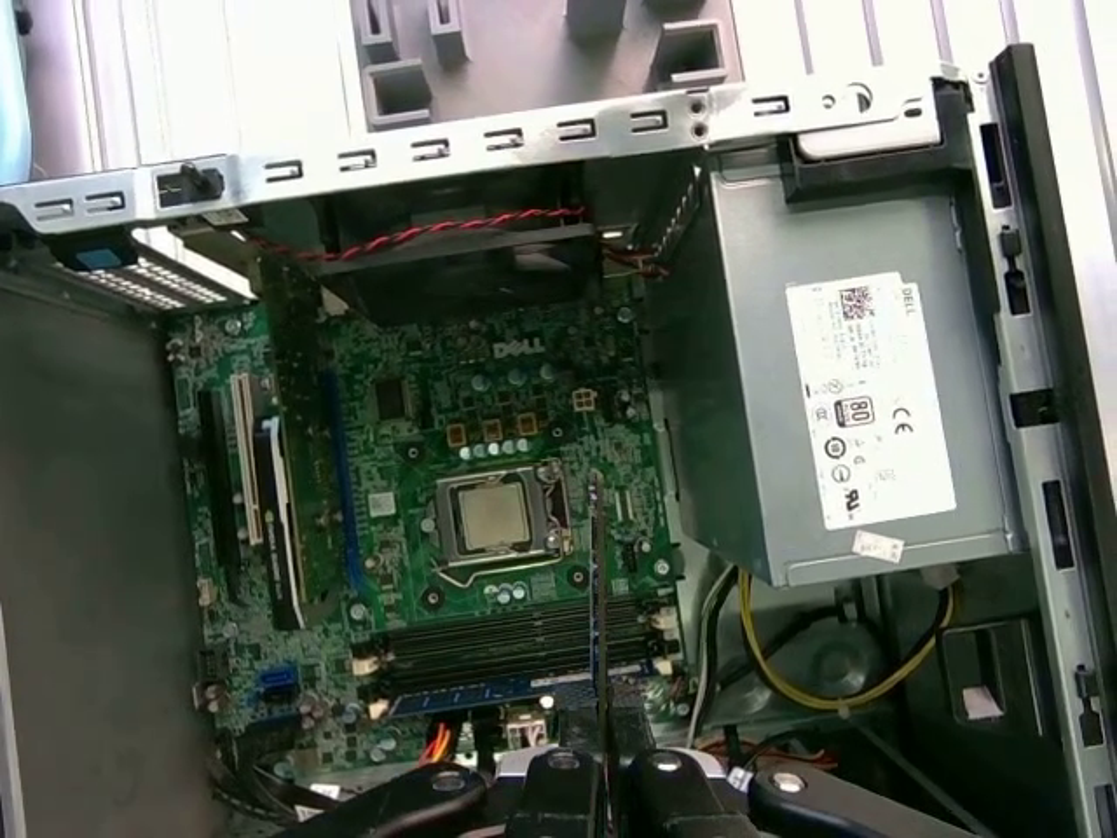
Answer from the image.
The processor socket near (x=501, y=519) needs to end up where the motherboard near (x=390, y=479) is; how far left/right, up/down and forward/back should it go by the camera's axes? left by 58 mm; up by 20 mm; forward by 5 mm
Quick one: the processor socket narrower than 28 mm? no
